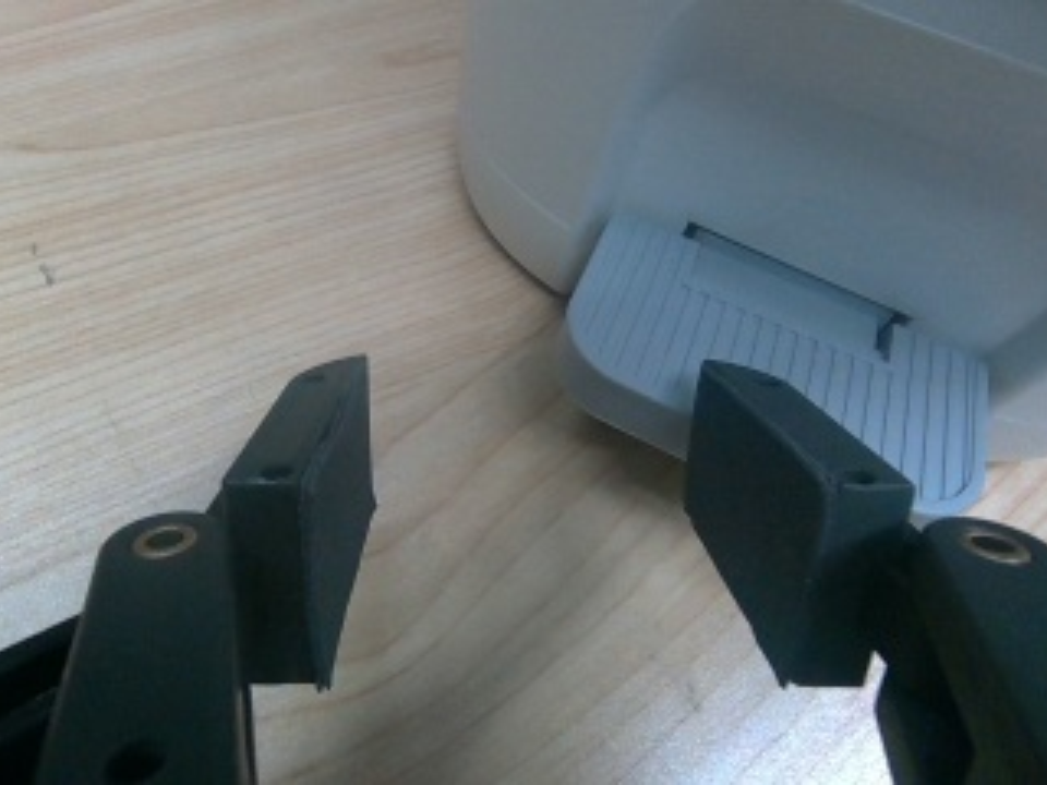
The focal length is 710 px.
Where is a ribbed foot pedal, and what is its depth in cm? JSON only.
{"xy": [793, 348], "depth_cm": 11.6}
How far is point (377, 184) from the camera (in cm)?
16.4
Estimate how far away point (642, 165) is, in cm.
11.9
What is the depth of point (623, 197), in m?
0.126
